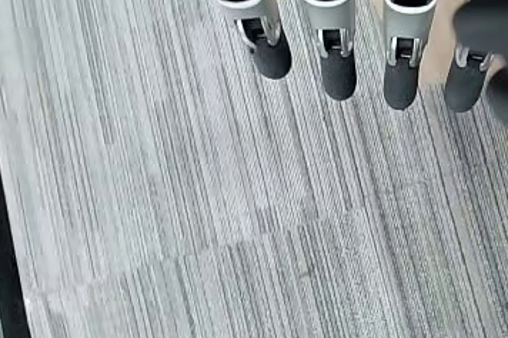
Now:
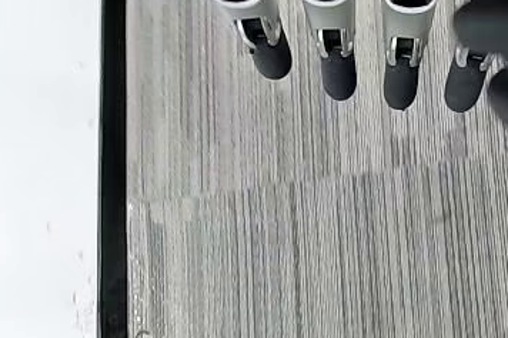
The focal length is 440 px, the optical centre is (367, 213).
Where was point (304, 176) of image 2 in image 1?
[186, 250]
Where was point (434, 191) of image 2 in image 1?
[298, 251]
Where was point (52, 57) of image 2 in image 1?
out of view
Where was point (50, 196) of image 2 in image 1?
out of view
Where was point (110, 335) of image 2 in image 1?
out of view
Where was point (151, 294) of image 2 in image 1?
out of view
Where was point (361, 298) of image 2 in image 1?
out of view
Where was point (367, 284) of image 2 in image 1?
out of view
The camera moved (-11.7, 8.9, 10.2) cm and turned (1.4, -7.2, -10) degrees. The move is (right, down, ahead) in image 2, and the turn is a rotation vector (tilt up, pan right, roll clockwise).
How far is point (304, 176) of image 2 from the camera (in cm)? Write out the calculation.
Same point in image 1: (186, 250)
Lens distortion: small
Without the rotation = (186, 250) rotated by (-1.4, 7.2, 10) degrees = (243, 233)
Shift in x = 243 - 304 = -61 px
Pixels from centre = 243 - 367 = -124 px
Depth = (focal length * move right - pixels from centre * move ahead) / shift = (440 * (-11.7) - (-124) * 10.2) / (-61) = (-5148 - (-1264.8)) / (-61) = -3883.2 / (-61) = 63.7 cm
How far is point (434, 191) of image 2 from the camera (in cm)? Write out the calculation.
Same point in image 1: (298, 251)
Lens distortion: small
Without the rotation = (298, 251) rotated by (-1.4, 7.2, 10) degrees = (347, 254)
Shift in x = 347 - 434 = -87 px
Pixels from centre = 347 - 367 = -20 px
Depth = (focal length * move right - pixels from centre * move ahead) / shift = (440 * (-11.7) - (-20) * 10.2) / (-87) = (-5148 - (-204)) / (-87) = -4944 / (-87) = 56.8 cm
